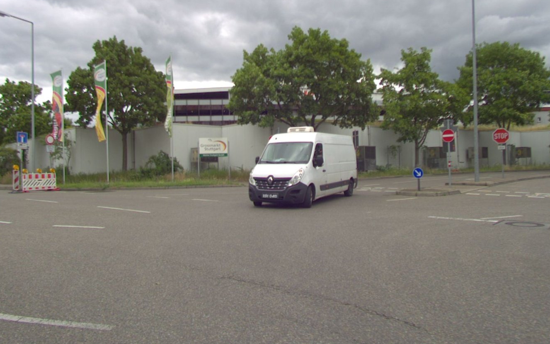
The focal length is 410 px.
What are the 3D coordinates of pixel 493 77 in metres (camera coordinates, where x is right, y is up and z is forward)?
(21.19, 8.91, 40.96)

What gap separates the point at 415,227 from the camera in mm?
8597

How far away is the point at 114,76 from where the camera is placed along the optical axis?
32084mm

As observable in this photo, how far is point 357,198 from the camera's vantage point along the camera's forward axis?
1536 centimetres

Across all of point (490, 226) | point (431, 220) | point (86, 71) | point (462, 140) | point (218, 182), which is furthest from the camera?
point (462, 140)

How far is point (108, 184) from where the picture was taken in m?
25.1

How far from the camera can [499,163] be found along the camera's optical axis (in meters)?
46.6

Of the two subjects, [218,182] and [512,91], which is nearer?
[218,182]

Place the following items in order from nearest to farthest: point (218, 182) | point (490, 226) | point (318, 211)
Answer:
point (490, 226)
point (318, 211)
point (218, 182)

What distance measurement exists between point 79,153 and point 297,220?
28.8 meters

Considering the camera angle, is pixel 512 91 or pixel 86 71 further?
pixel 512 91

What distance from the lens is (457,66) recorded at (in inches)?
1708

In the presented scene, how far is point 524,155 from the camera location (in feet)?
154

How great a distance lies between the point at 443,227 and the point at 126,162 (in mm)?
28709

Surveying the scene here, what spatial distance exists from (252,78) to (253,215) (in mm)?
17887

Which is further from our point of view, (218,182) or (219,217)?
(218,182)

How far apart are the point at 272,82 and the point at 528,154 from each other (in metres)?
34.6

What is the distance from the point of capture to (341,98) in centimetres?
3070

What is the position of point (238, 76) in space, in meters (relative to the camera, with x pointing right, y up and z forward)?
(-2.48, 6.22, 27.29)

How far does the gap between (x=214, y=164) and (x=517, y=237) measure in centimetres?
2554

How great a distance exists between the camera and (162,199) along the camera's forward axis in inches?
632

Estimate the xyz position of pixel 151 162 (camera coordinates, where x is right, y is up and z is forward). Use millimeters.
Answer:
(-9196, 729, 30225)

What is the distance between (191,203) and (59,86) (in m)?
19.4
